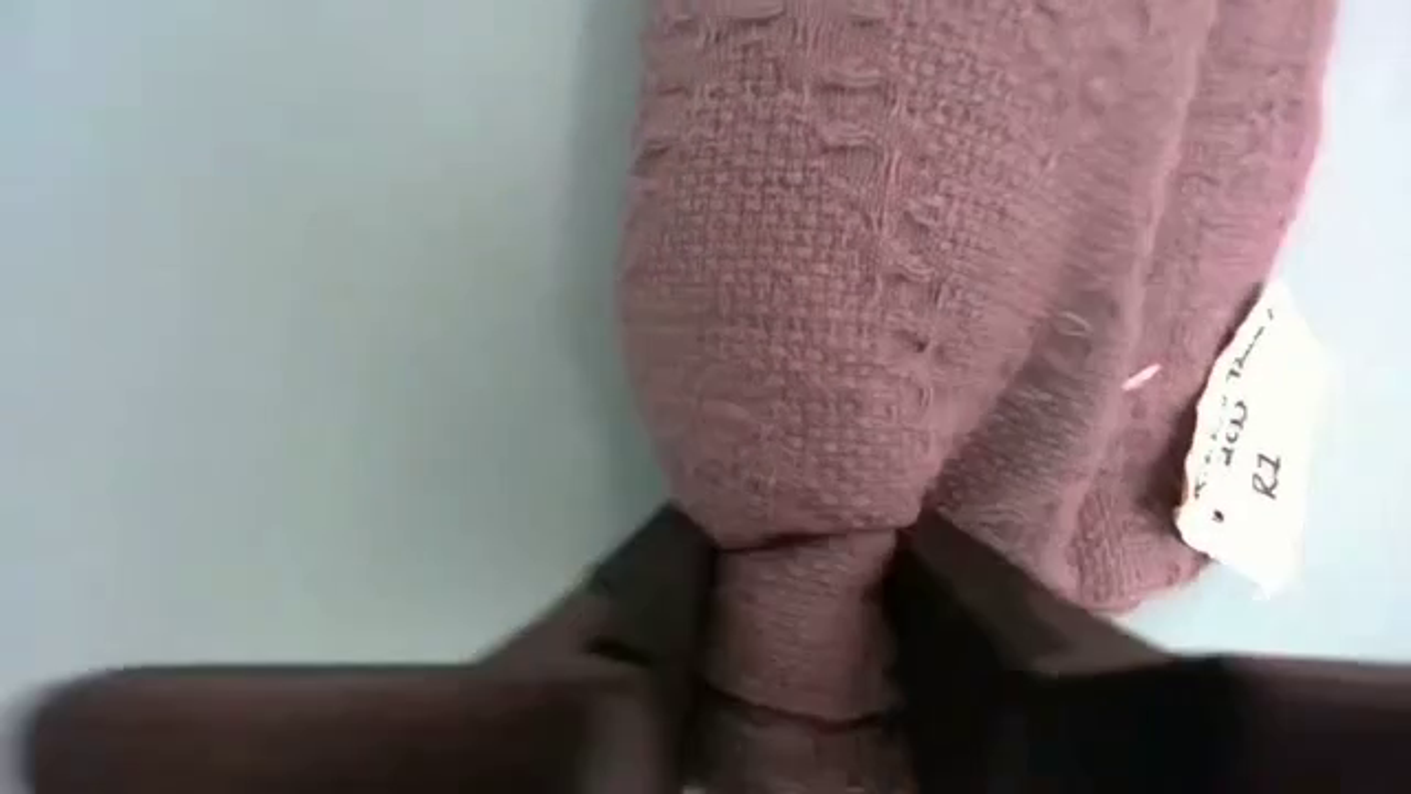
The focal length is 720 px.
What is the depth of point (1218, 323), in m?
0.113
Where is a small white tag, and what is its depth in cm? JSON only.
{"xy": [1262, 400], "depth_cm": 11.8}
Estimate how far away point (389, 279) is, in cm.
8.7
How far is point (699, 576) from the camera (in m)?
0.080
